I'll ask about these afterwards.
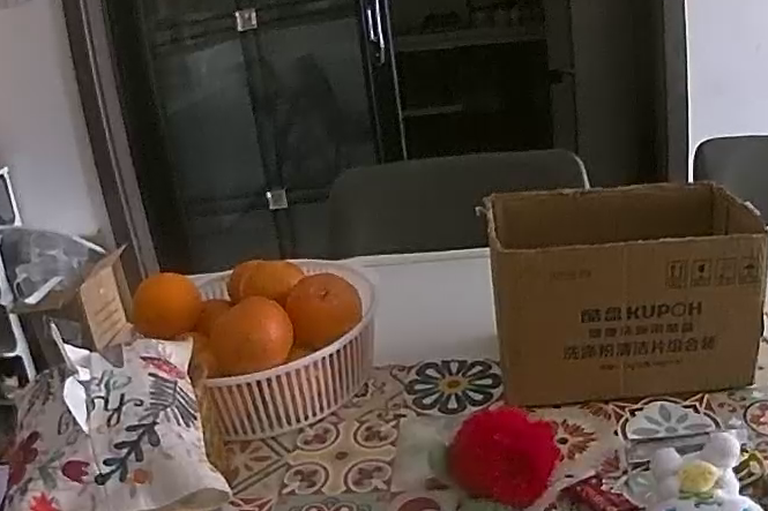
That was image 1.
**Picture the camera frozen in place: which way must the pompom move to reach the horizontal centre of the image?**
Left

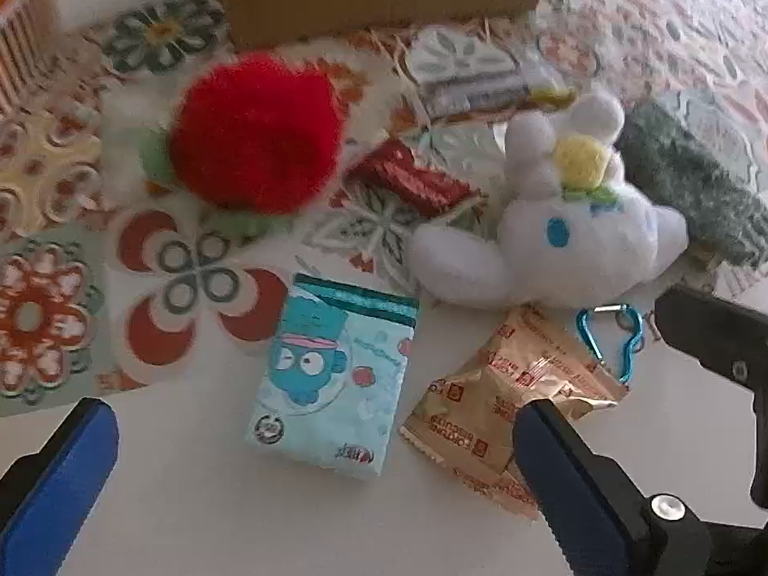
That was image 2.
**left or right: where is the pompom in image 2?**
Left

